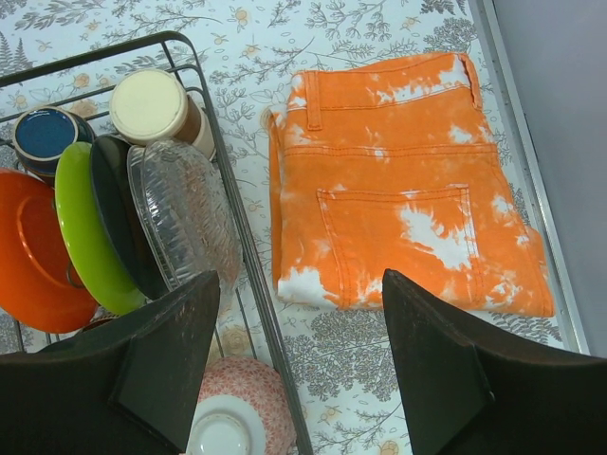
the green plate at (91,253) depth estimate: 0.258m.
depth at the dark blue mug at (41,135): 0.307m.
